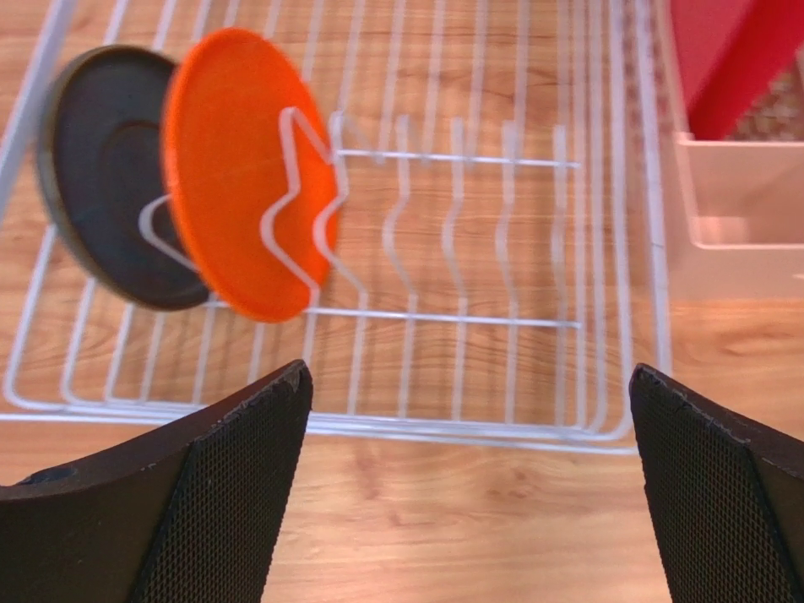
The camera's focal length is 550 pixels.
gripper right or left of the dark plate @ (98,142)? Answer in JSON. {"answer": "right"}
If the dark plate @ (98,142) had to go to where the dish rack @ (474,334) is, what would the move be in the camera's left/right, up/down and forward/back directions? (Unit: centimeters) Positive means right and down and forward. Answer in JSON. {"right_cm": 18.1, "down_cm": 9.7, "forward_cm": 9.4}
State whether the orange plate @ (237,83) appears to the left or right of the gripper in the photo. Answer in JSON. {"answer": "left"}
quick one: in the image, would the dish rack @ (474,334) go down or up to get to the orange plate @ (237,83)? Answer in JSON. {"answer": "up"}
